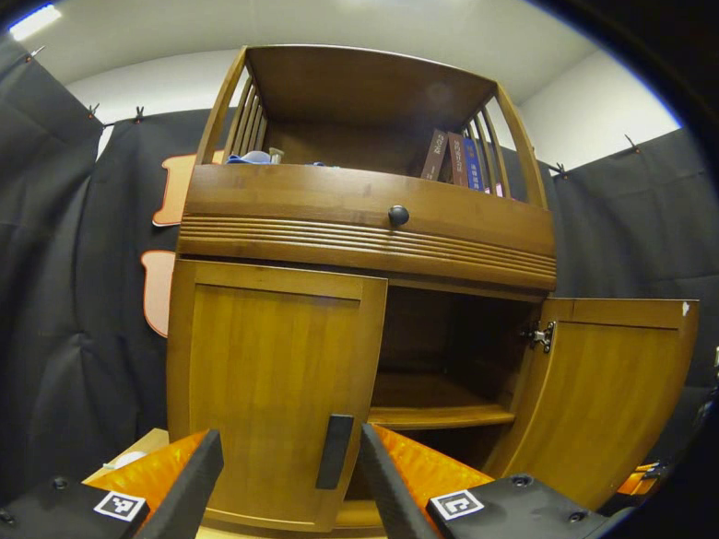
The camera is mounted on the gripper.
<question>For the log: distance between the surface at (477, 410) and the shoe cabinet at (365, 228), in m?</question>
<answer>Close to 0.369 metres.</answer>
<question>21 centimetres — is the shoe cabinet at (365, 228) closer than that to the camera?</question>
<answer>no</answer>
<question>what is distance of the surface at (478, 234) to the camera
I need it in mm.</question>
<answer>I'd estimate 402 millimetres.</answer>
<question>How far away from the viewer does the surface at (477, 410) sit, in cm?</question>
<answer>It's 41.0 centimetres away.</answer>
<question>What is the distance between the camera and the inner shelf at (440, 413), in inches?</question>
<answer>Close to 15.5 inches.</answer>
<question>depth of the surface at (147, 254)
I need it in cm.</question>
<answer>Roughly 76.9 centimetres from the viewpoint.</answer>
